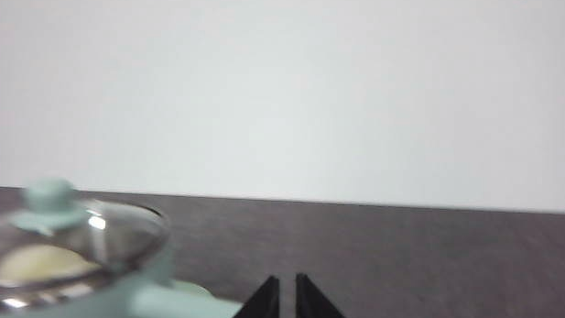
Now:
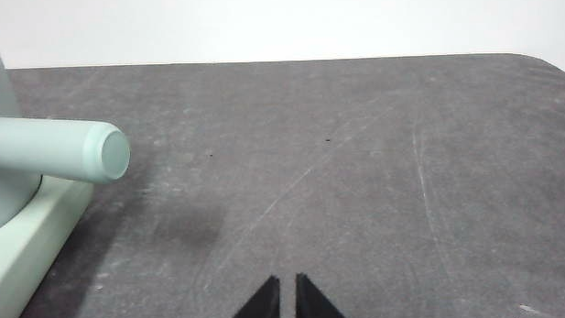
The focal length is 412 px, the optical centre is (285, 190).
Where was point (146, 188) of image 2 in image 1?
out of view
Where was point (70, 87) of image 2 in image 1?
[195, 215]
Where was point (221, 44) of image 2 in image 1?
[323, 186]
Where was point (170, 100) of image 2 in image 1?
[276, 237]
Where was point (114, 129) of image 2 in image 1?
hidden
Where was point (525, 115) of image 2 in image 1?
out of view
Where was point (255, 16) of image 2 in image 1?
[356, 165]
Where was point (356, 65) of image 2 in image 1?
[451, 215]
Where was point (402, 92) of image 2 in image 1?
[498, 251]
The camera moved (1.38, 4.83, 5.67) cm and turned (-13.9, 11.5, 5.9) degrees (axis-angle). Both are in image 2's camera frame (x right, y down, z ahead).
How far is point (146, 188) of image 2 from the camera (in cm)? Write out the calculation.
Same point in image 1: out of view, so can't triangulate
Depth ≈ 37.8 cm
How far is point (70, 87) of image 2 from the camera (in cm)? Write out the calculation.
Same point in image 1: (195, 215)
Lens distortion: small
Without the rotation = (195, 215) rotated by (13.9, -11.5, -5.9) degrees = (99, 127)
Shift in y = 127 - 87 = 40 px
Pixels from centre = 127 - 190 = -63 px
Depth = (focal length · move down - pixels from centre · move ahead) / shift = (412 · 4.83 - (-63) · 5.67) / 40 = (1989.96 - (-357.21)) / 40 = 2347.17 / 40 = 58.7 cm
